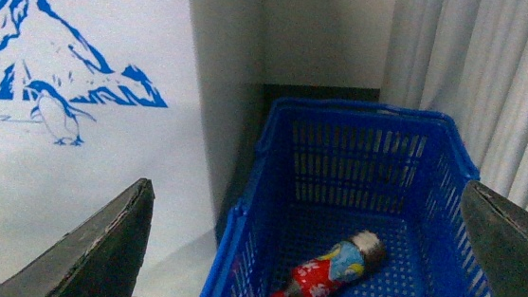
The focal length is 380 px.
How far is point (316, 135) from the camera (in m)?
0.716
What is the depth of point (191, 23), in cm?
33.7
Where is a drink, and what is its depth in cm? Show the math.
Location: (328, 272)
Edge pixels: (316, 257), (336, 291)
Size in pixels = sqrt((336 - 316)**2 + (291 - 257)**2) = 39 px
Actual size ~ 6.2 cm
Depth = focal length * actual size / size in pixels = 380 * 6.2 / 39 = 60.4 cm
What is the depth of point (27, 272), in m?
0.066
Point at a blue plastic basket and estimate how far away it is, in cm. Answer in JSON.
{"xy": [368, 152], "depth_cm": 71.3}
